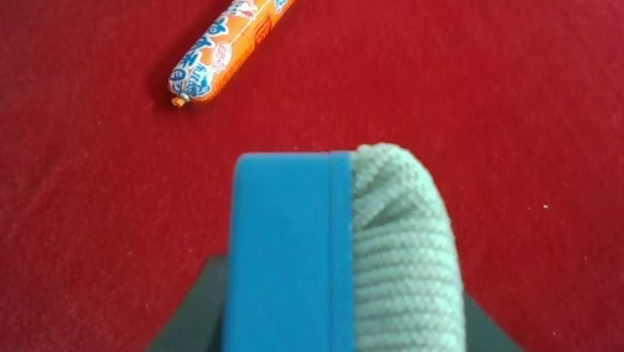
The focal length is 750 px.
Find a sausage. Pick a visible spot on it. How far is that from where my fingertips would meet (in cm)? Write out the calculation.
Where the fingertips would meet: at (321, 309), depth ≈ 12.0 cm
Sausage: at (213, 60), depth ≈ 42.5 cm
Ahead = object depth − fingertip depth = 42.5 − 12.0 = 30.5 cm
Right of the fingertips ≈ -5.2 cm
Down from the fingertips ≈ -6.9 cm
Total distance = √(ahead² + right² + down²) = √(30.5² + (-5.2)² + (-6.9)²) = 31.7 cm
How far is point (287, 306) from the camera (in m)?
0.082
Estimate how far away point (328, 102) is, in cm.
48.2
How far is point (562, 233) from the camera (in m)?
0.522
